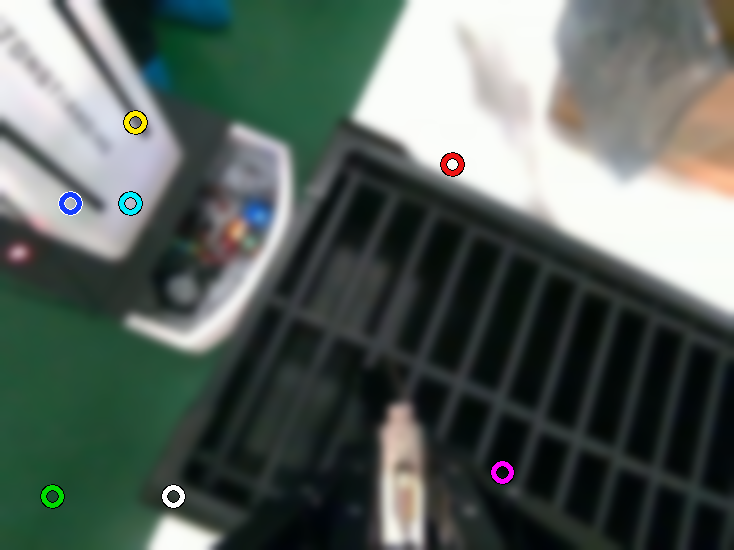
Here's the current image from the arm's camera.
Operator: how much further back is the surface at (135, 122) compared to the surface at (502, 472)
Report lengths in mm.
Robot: about 381 mm
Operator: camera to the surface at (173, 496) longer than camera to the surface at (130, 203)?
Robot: no
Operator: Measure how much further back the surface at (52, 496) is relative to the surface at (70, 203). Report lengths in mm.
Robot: about 417 mm
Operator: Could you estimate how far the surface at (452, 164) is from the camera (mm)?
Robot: about 581 mm
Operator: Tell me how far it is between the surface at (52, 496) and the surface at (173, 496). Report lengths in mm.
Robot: about 1123 mm
